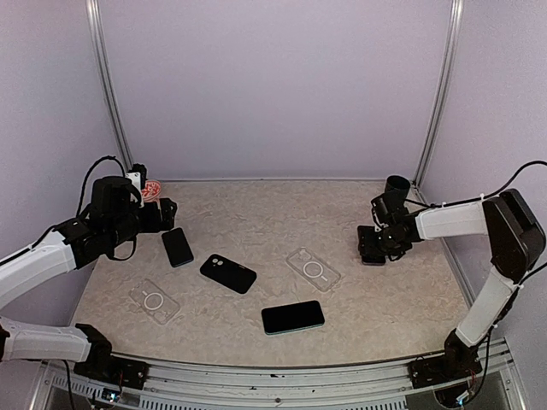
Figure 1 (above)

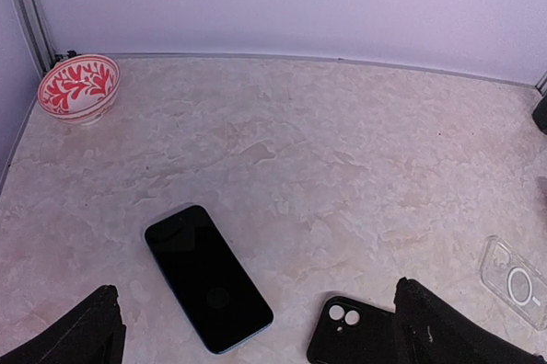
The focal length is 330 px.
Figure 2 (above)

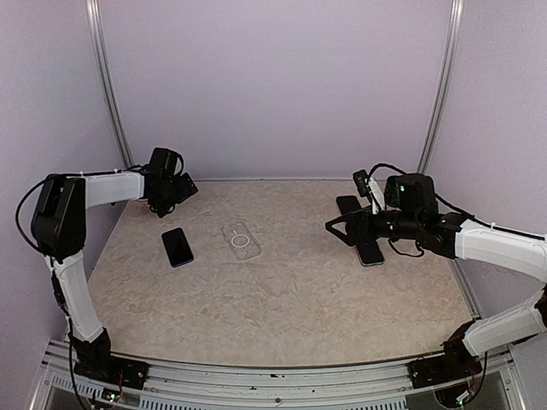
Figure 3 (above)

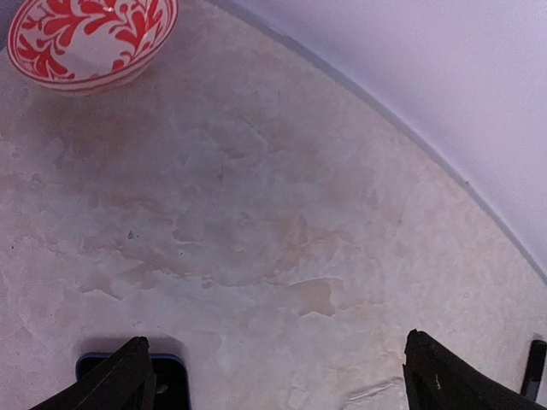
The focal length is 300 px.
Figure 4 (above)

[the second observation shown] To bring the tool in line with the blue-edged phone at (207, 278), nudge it left.
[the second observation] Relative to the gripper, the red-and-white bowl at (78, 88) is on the left.
